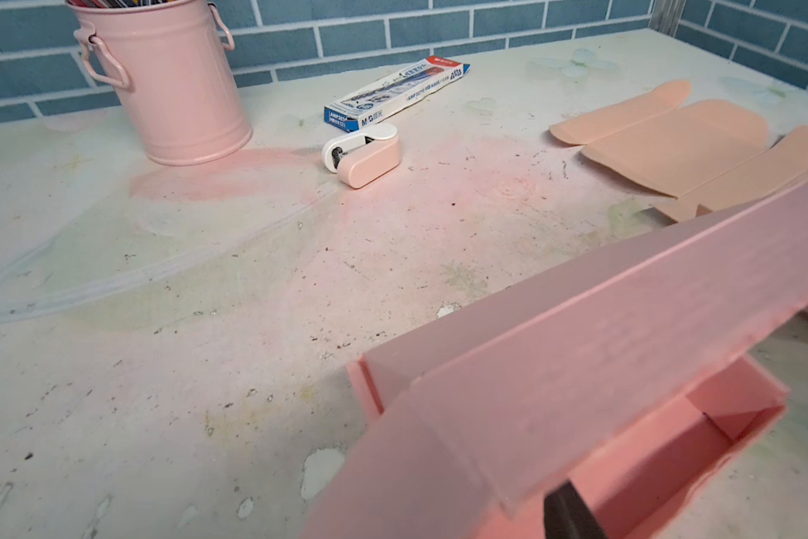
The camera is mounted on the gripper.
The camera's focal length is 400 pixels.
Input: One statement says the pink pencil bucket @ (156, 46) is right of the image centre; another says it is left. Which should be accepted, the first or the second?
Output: The second.
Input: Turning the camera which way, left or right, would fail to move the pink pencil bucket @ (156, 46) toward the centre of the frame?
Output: Right.
